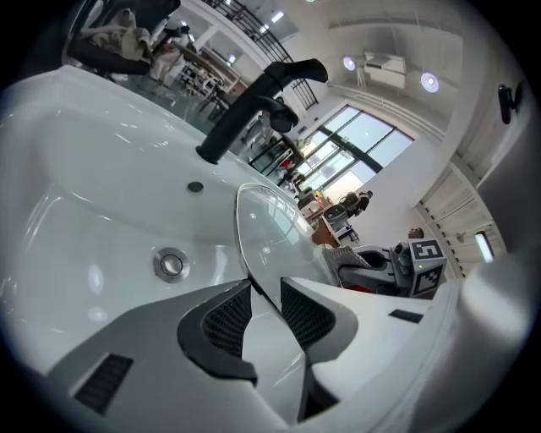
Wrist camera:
Compute the depth difference, the point at (330, 117) minus the point at (243, 174). Tell me briefly.
Answer: Just about 156.1 inches.
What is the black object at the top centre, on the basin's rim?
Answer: It is a black faucet.
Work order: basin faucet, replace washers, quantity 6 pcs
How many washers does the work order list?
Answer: 6 pcs
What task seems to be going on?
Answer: A clear round item with a rim seems to be getting washed at a sink by two grippers.
Of the point at (236, 102) and the drain @ (172, 264), which is a longer way from the camera? Tell me briefly.
Answer: The drain @ (172, 264).
Can you tell how far the point at (173, 118) is from the camera? Tell me briefly.
Answer: The depth is 6.0 inches.
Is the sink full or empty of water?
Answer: Empty of water
